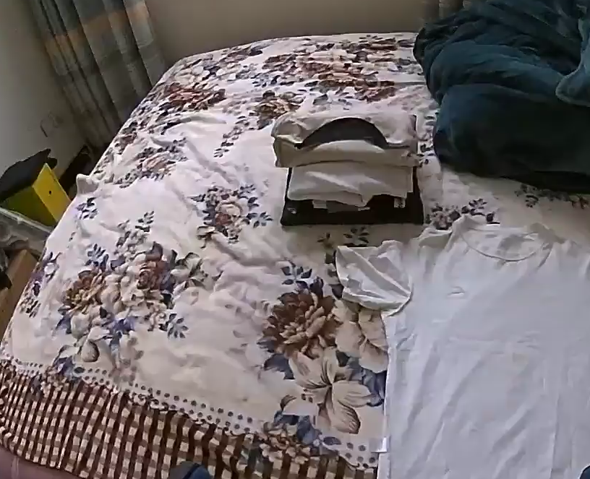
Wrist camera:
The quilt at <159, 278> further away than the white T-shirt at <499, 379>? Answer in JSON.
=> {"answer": true}
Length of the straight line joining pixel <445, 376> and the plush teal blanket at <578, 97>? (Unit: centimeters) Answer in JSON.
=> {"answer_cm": 63}
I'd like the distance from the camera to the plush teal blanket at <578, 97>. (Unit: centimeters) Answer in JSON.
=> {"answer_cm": 74}
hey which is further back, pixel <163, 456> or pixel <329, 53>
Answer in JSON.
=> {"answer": "pixel <329, 53>"}
